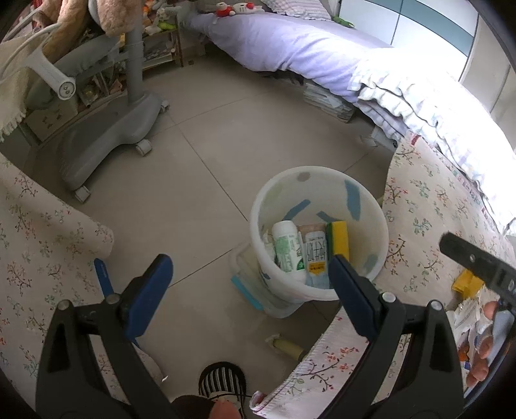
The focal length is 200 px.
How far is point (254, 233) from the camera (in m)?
0.22
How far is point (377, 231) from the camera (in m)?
0.23
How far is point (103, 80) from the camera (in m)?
0.82
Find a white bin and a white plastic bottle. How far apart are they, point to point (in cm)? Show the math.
White bin: pixel (307, 194), depth ≈ 31.6 cm
White plastic bottle: pixel (287, 245), depth ≈ 28.2 cm
Gap across the image ≈ 8.5 cm
Depth gap = 31.6 - 28.2 = 3.4 cm
Total distance = √(gap across the image² + depth gap²) = √(8.5² + 3.4²) = 9.2 cm
